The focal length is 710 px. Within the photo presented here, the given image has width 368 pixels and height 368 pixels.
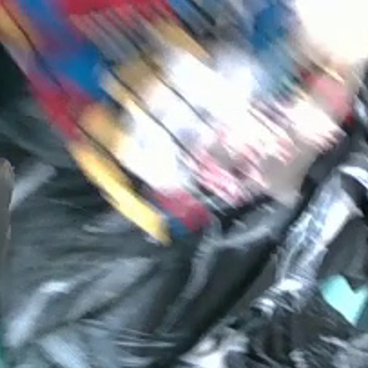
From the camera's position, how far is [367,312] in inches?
13.21

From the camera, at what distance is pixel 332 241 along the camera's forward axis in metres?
0.319

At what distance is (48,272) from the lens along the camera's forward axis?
32.9 cm

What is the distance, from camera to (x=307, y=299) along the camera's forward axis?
0.326 m

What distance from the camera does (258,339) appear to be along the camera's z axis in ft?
1.032

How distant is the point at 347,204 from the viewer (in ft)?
1.045

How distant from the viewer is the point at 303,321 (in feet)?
1.061

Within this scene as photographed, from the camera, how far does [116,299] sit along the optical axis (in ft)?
1.056

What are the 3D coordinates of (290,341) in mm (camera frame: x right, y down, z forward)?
(46, 67, 316)

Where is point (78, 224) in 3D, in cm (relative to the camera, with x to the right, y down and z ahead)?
(-4.8, 1.7, 33.0)

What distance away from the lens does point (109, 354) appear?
0.313m

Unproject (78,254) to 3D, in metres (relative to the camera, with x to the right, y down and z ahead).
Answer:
(-0.047, 0.030, 0.330)
